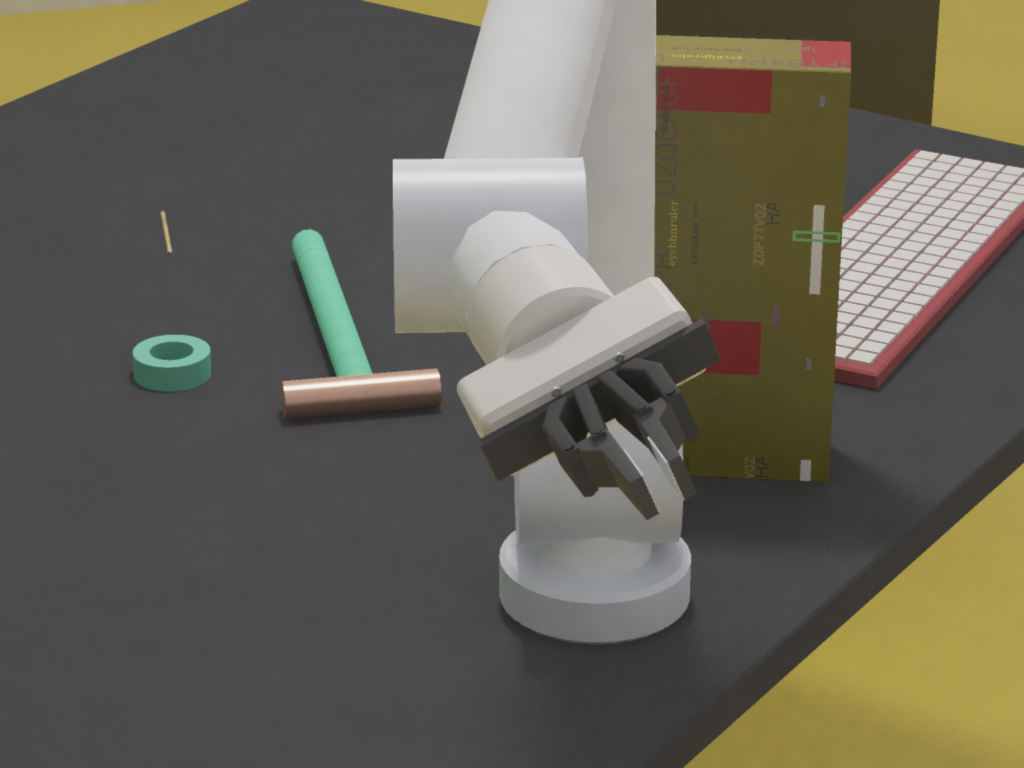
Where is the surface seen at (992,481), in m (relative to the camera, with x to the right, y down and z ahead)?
(0.331, 0.067, 2.059)

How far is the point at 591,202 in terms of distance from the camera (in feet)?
5.765

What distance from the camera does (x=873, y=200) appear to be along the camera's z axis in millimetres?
2423

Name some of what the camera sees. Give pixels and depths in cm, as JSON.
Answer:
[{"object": "hammer", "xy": [346, 353], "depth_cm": 213.7}]

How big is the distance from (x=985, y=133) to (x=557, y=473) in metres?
3.119

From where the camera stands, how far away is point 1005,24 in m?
5.268

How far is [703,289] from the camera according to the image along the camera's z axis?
196.1 centimetres

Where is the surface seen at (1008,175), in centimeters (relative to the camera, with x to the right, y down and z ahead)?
(41.0, -17.2, 247.3)

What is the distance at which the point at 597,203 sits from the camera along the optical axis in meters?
1.757

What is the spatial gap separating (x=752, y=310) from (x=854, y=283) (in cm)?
32.6

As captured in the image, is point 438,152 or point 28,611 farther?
point 438,152

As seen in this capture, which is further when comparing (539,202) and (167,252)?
(167,252)

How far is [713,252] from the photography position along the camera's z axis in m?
1.949

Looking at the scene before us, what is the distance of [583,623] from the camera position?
1.810 m

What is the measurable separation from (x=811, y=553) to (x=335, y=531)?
0.309m

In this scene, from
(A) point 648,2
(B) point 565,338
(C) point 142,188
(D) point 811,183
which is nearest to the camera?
(B) point 565,338

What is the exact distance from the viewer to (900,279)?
89.78 inches

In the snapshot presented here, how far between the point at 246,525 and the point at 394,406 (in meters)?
0.187
